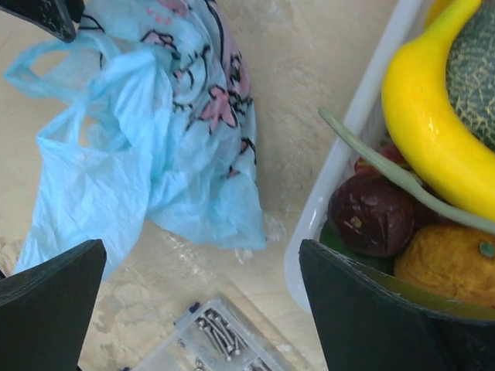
TCP lateral offset to the white tray at 363,121 - 10.6cm to the right.
TCP lateral offset to the bag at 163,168 - 2.9cm to the left.
TCP lateral offset to the yellow banana at 479,183 - 14.1cm to the right.
